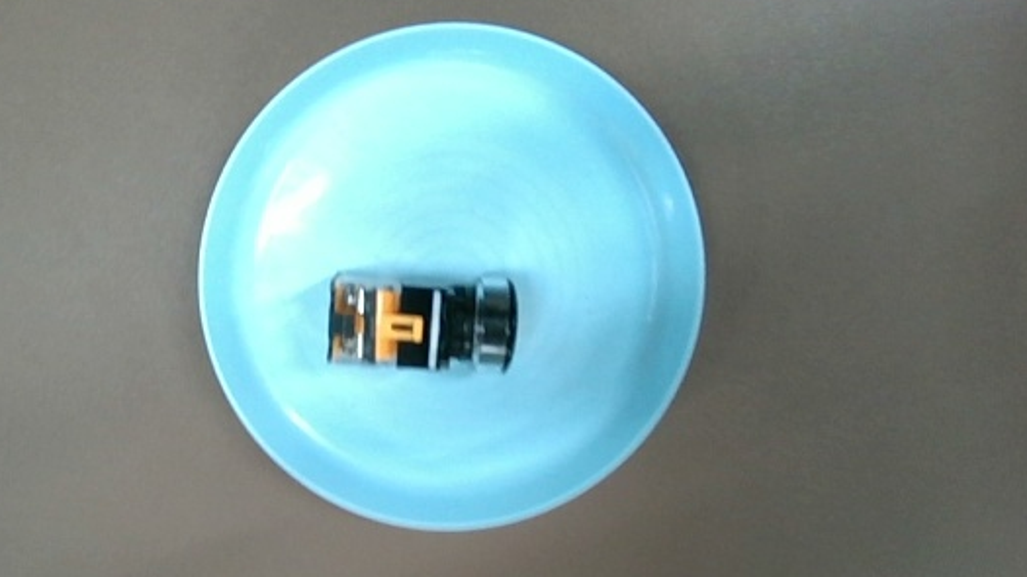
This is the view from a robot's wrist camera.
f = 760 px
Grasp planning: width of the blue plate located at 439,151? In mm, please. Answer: 184
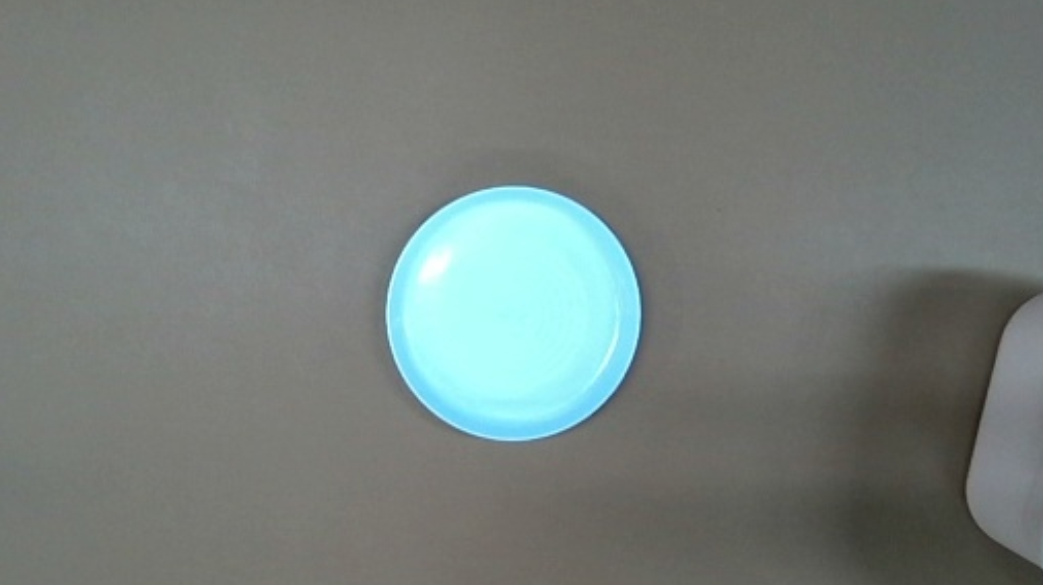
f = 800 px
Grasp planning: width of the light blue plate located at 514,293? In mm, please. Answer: 186
